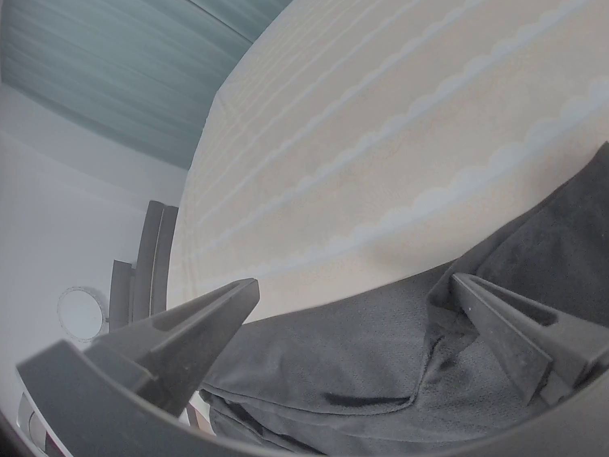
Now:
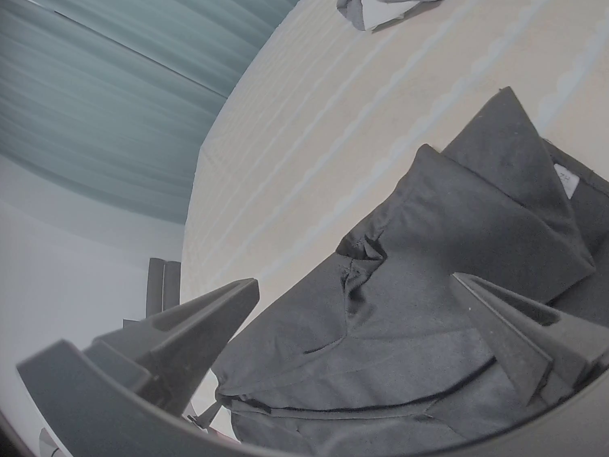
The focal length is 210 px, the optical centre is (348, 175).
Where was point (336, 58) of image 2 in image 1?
out of view
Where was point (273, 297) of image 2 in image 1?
[286, 306]
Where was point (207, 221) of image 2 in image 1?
[210, 174]
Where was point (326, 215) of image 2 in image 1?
[396, 211]
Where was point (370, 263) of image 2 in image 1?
hidden
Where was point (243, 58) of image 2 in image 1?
[277, 2]
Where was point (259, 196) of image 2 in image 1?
[280, 157]
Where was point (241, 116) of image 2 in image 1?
[268, 59]
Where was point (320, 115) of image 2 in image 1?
[392, 61]
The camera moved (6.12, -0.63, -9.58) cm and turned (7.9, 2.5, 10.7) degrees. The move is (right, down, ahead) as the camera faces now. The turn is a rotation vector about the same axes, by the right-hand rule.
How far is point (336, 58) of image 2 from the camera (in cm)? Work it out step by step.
Same point in image 1: out of view, so can't triangulate
Depth by eye ≈ 35.1 cm
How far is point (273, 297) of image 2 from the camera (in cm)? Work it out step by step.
Same point in image 1: (286, 306)
Lens distortion: too large to triangulate
Depth by eye ≈ 25.9 cm
